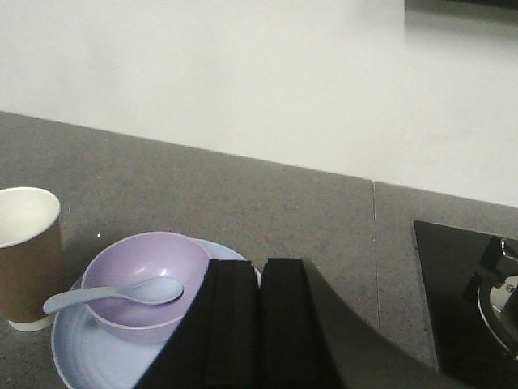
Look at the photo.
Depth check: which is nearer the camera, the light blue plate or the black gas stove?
The light blue plate.

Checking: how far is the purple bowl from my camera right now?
~46.4cm.

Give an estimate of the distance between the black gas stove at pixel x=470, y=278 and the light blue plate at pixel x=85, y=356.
~46.8cm.

